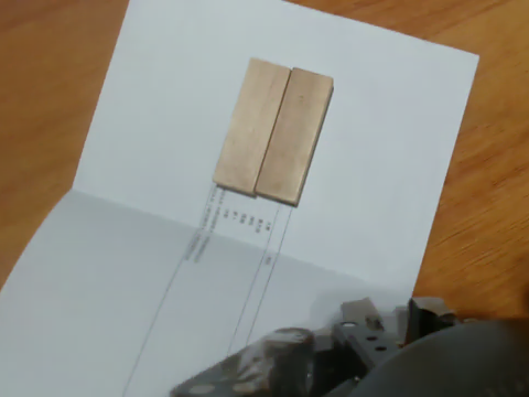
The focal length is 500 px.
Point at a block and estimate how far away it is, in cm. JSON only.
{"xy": [266, 81], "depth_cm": 28.6}
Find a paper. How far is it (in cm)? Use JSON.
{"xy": [170, 266], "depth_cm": 29.2}
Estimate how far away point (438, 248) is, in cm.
29.0
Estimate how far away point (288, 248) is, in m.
0.292
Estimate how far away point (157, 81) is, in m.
0.302
